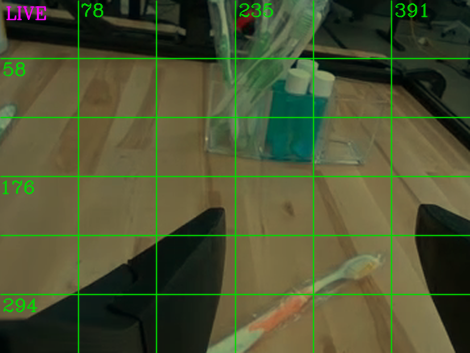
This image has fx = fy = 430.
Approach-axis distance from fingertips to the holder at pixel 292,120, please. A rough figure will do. roughly 327 millimeters
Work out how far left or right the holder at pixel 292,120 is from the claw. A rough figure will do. left 6 millimeters
